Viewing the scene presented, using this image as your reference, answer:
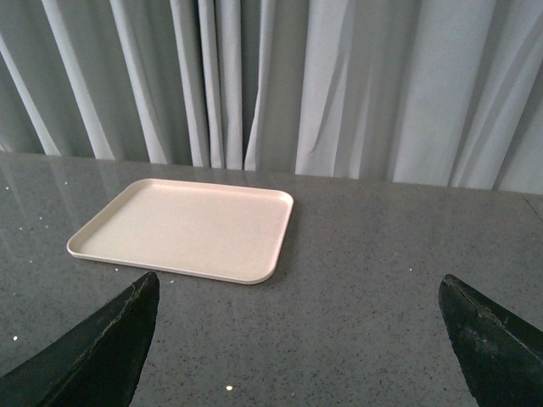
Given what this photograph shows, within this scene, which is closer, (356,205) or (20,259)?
(20,259)

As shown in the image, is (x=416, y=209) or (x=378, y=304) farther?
(x=416, y=209)

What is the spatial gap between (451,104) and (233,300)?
451 mm

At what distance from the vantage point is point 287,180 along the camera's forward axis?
26.32 inches

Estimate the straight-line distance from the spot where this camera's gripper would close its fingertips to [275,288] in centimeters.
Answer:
33.1

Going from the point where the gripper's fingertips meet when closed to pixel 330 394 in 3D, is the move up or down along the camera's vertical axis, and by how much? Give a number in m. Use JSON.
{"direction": "down", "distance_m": 0.150}

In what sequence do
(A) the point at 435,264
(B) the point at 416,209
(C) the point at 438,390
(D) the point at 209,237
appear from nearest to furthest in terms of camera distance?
(C) the point at 438,390, (A) the point at 435,264, (D) the point at 209,237, (B) the point at 416,209

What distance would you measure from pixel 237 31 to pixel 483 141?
0.448m

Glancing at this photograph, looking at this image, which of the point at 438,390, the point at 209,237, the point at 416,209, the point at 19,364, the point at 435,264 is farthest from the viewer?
the point at 416,209

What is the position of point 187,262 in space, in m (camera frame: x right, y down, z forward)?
(-0.116, 0.075, 0.461)

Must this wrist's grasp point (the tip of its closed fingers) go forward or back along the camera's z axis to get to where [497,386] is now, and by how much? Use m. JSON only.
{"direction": "back", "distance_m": 0.023}

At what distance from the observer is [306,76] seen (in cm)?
56.1

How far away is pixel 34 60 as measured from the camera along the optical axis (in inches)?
26.62

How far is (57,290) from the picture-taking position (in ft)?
1.379

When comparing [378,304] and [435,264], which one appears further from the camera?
[435,264]

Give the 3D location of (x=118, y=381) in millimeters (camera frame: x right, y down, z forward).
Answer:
(-35, 40, 77)

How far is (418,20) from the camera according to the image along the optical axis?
50.1 cm

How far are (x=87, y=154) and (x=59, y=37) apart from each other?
0.266m

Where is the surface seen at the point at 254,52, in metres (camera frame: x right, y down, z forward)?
(-0.029, -0.265, 0.576)

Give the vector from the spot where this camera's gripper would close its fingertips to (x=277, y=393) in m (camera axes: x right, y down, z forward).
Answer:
(-0.002, 0.149, 0.210)

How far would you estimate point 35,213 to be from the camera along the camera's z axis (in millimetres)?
572

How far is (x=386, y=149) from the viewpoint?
64.0 cm

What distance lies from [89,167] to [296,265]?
53.5cm

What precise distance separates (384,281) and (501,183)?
36.1 cm

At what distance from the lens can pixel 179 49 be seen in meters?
0.580

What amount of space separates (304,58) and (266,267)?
0.361 m

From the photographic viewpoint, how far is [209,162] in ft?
2.369
